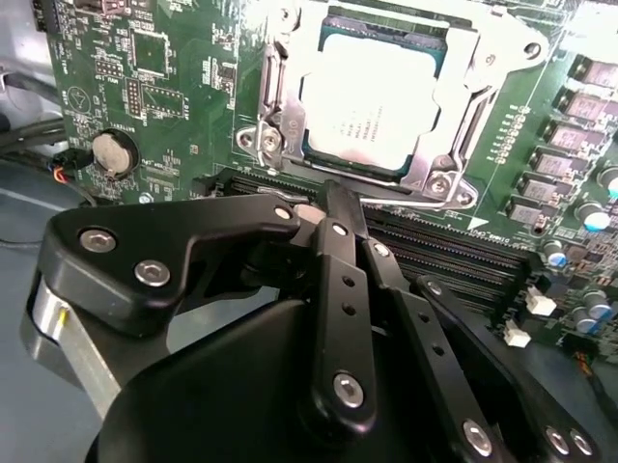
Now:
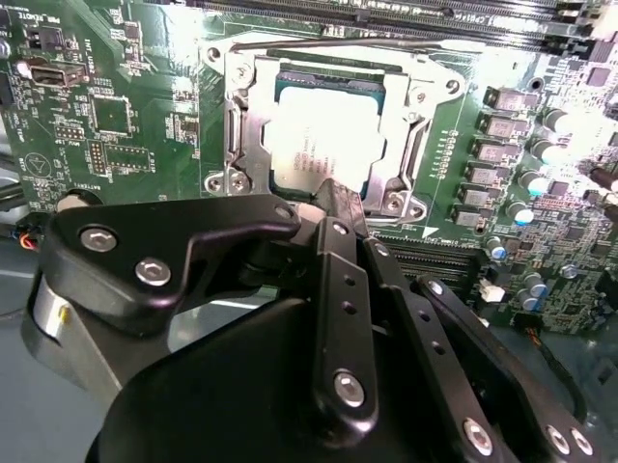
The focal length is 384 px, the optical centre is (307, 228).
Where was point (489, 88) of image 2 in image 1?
[579, 56]
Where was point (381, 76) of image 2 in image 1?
[445, 30]
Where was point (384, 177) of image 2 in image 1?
[432, 152]
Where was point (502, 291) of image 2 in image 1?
[553, 305]
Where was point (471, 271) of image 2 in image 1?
[519, 276]
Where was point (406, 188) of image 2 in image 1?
[456, 169]
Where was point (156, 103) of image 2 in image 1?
[195, 44]
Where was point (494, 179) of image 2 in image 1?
[567, 172]
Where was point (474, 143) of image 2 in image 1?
[548, 124]
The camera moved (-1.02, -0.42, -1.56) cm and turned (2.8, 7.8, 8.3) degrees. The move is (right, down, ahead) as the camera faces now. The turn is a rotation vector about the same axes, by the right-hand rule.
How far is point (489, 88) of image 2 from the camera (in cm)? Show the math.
In image 1: (579, 56)
Lens distortion: small
Without the rotation = (579, 56) rotated by (-2.8, -7.8, -8.3) degrees = (480, 60)
Disparity in y = 60 - 88 = -28 px
Pixels from centre = 60 - 228 = -168 px
Depth = (focal length × move down - pixels from centre × move ahead) / disparity = (384 × (-0.42) - (-168) × (-1.56)) / (-28) = (-161.28 - 262.08) / (-28) = -423.36 / (-28) = 15.1 cm
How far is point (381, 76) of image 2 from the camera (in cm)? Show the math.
In image 1: (445, 30)
Lens distortion: small
Without the rotation = (445, 30) rotated by (-2.8, -7.8, -8.3) degrees = (359, 46)
Disparity in y = 46 - 76 = -30 px
Pixels from centre = 46 - 228 = -182 px
Depth = (focal length × move down - pixels from centre × move ahead) / disparity = (384 × (-0.42) - (-182) × (-1.56)) / (-30) = (-161.28 - 283.92) / (-30) = -445.2 / (-30) = 14.8 cm
